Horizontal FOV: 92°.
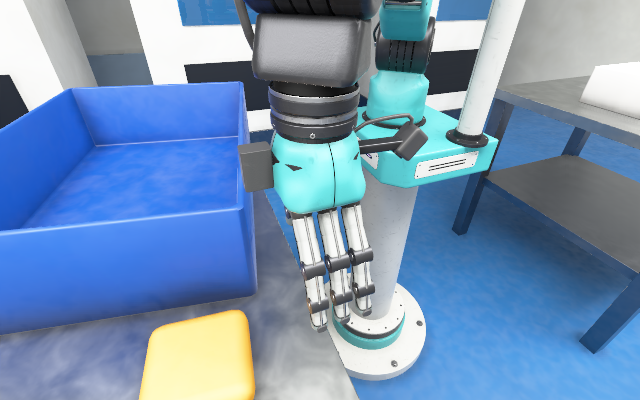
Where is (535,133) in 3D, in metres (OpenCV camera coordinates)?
(2.129, -0.657, 3.055)

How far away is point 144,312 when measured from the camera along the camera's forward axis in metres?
0.366

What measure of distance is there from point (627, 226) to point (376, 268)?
1105 millimetres

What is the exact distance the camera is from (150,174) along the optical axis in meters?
0.620

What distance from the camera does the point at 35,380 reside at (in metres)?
0.307

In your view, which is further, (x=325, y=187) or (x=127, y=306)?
(x=127, y=306)

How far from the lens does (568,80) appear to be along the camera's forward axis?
1486mm

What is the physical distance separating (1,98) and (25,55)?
31.2 centimetres

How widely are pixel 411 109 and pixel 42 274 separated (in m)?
0.701

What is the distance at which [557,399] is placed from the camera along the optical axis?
1087 millimetres

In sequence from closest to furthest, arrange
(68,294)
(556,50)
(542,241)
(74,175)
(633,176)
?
(68,294), (74,175), (542,241), (633,176), (556,50)

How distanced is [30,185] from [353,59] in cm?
60.0

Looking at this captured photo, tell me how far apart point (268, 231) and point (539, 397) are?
122.8 cm

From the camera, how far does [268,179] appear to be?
21.8cm

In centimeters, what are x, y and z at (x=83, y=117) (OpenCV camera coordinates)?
(-52.0, -18.1, 68.0)

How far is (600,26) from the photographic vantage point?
291.0cm

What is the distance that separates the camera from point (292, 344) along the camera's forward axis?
34.1 cm

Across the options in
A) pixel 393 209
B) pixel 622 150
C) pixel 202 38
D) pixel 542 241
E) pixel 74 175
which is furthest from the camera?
pixel 622 150

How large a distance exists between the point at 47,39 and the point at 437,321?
2.709 m

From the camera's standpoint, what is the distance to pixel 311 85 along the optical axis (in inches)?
6.94

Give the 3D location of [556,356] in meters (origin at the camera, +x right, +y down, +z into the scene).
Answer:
(0.928, 0.614, 1.213)

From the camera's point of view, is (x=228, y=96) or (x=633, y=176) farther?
(x=633, y=176)
